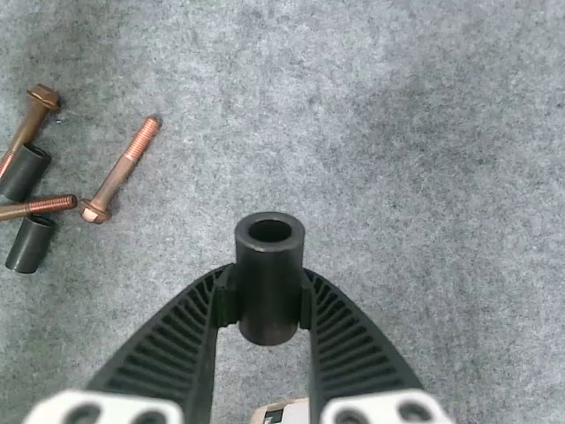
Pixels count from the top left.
From where this photo was taken, how far away is point (x=419, y=89)?
roughly 24.3 cm
Distance of point (x=456, y=59) from the lens?
roughly 24.1 cm
Estimate the true distance between point (x=55, y=254) and point (x=542, y=311).
roughly 30.6 cm
please estimate depth for point (x=107, y=281)
roughly 25.9 cm
please estimate depth for point (x=450, y=45)
roughly 24.1 cm
Between point (x=440, y=378) and point (x=456, y=59), how far is it?
roughly 19.3 cm
Determine the distance from point (x=419, y=89) to point (x=107, y=281).
roughly 23.1 cm
From the camera, how far is point (x=440, y=378)?
roughly 24.2 cm
